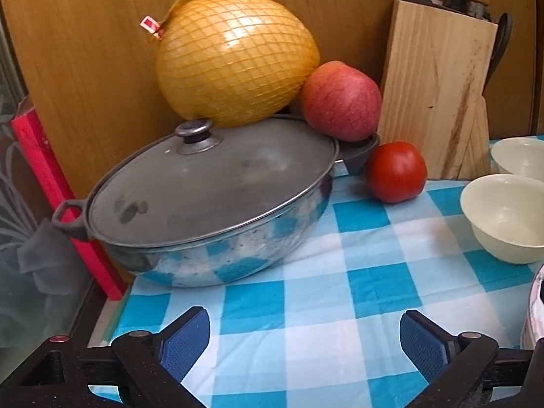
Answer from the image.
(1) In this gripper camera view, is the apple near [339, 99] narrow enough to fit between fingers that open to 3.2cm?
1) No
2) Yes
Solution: 1
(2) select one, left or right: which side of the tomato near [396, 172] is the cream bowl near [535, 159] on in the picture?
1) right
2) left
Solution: 1
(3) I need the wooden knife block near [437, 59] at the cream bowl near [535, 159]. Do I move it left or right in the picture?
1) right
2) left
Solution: 1
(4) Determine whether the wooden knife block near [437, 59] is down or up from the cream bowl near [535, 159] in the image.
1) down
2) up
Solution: 2
